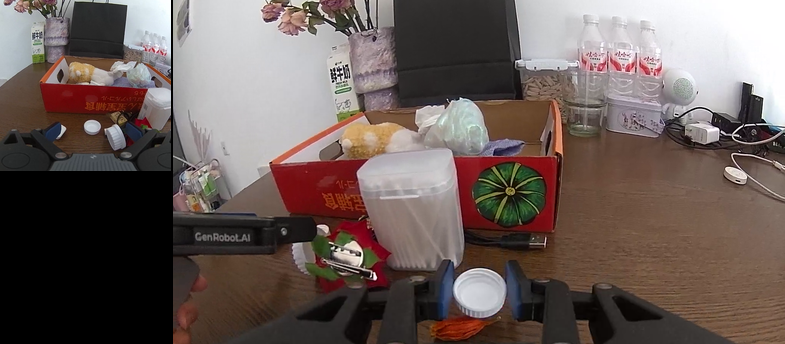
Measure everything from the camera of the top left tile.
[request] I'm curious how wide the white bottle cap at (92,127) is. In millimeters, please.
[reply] That'd be about 30 millimeters.
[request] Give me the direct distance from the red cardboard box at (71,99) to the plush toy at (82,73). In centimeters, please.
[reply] Estimated: 10.0 centimeters.
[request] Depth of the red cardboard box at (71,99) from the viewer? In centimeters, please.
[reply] The depth is 21.0 centimeters.
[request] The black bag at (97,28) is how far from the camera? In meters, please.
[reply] It's about 0.450 meters away.
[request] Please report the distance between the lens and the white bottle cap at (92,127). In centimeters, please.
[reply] Close to 19.5 centimeters.
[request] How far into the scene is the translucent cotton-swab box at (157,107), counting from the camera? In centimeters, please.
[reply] Roughly 15.6 centimeters from the viewpoint.
